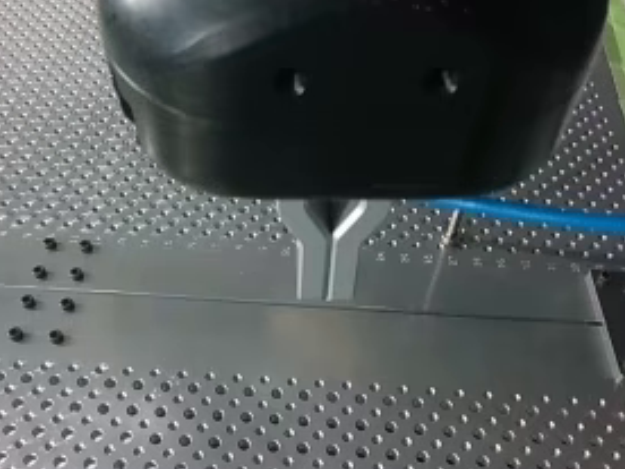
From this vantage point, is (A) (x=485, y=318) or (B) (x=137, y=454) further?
(A) (x=485, y=318)

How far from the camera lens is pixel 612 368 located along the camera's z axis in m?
0.521

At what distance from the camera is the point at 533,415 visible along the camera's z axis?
19.33 inches

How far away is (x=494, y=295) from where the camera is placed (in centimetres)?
56.1

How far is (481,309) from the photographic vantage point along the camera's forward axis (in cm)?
55.1

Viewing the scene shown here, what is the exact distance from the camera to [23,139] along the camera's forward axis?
65.2cm

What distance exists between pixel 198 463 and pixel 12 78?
18.76 inches

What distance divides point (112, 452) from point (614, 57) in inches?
26.55

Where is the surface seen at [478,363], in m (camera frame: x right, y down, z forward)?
(0.123, 0.096, 0.518)

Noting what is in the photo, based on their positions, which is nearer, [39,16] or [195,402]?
[195,402]

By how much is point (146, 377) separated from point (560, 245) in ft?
1.186

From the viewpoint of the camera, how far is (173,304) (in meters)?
0.534

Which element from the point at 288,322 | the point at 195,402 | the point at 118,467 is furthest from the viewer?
the point at 288,322

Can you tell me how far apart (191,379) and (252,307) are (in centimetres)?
7.8

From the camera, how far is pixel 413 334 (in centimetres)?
53.0

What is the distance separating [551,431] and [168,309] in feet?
0.958

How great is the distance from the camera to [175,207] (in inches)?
23.87

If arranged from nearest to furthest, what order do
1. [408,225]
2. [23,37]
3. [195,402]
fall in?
[195,402] < [408,225] < [23,37]

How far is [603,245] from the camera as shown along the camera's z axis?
1.980 feet

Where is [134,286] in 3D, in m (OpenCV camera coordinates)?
(-0.143, 0.042, 0.544)

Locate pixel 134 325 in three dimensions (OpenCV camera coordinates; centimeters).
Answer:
(-13.6, 7.0, 52.0)

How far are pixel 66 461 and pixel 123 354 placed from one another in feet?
0.282

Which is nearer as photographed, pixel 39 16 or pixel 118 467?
pixel 118 467
